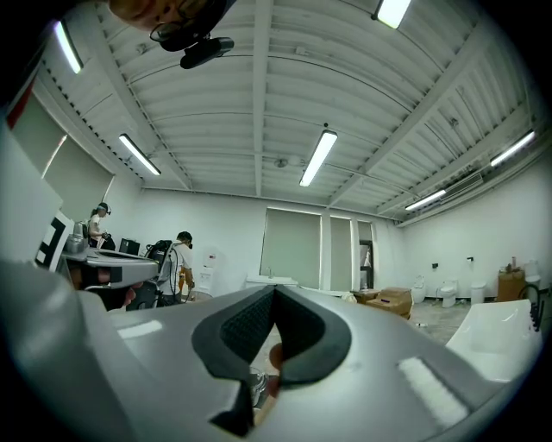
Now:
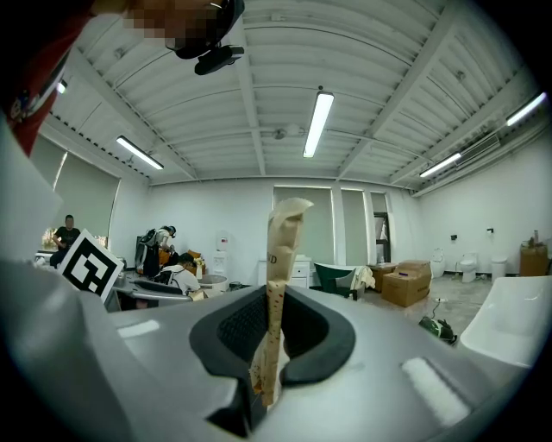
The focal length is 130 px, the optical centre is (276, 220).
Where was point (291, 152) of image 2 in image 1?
[289, 178]
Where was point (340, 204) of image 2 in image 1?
[328, 230]
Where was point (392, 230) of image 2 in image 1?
[376, 258]
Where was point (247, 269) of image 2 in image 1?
[232, 288]
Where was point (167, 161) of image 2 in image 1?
[165, 168]
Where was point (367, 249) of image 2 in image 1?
[352, 275]
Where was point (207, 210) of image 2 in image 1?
[198, 223]
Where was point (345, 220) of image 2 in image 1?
[332, 246]
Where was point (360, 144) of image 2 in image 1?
[352, 178]
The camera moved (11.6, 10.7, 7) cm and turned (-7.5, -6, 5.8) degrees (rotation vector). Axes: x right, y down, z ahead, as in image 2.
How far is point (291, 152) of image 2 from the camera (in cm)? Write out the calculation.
Match in image 1: (289, 178)
Lens distortion: small
Corrected for the turn = (289, 178) rotated by (7.5, 6, -5.8) degrees = (298, 156)
Disparity in x = 298 − 291 = 7 px, too small to triangulate
Estimated depth ≈ 248.0 cm
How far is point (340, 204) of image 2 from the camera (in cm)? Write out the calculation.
Match in image 1: (328, 230)
Lens distortion: small
Corrected for the turn = (328, 230) rotated by (7.5, 6, -5.8) degrees = (345, 207)
Disparity in x = 345 − 340 = 5 px, too small to triangulate
Estimated depth ≈ 319.6 cm
